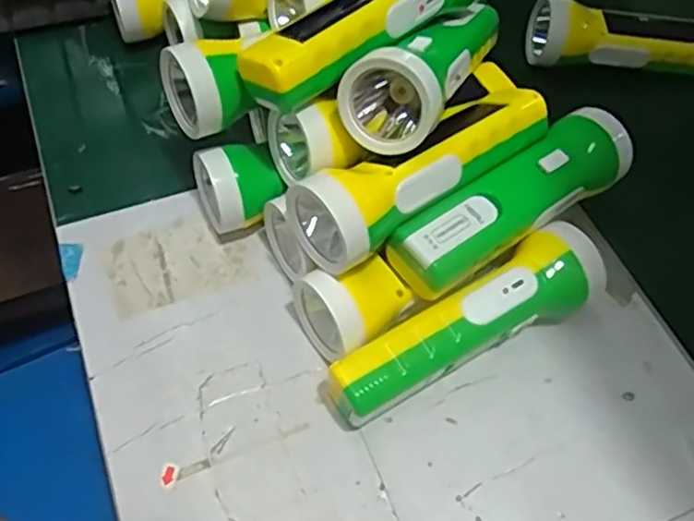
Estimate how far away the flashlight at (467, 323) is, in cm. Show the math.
Opposite edges: (340, 412), (595, 245)
True size: about 17.2 cm
Size in pixels = sqrt((595 - 340)^2 + (412 - 245)^2) = 305 px
Focal length: about 660 px
Depth = focal length * true size / size in pixels = 660 * 17.2 / 305 = 37.2 cm
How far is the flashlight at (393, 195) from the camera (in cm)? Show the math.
Opposite edges: (296, 238), (545, 102)
True size: about 15.6 cm
Size in pixels = sqrt((545 - 296)^2 + (238 - 102)^2) = 284 px
Depth = focal length * true size / size in pixels = 660 * 15.6 / 284 = 36.3 cm
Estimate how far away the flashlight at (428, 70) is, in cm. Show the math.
Opposite edges: (480, 3), (371, 153)
True size: about 10.8 cm
Size in pixels = sqrt((480 - 371)^2 + (153 - 3)^2) = 185 px
Depth = focal length * true size / size in pixels = 660 * 10.8 / 185 = 38.5 cm
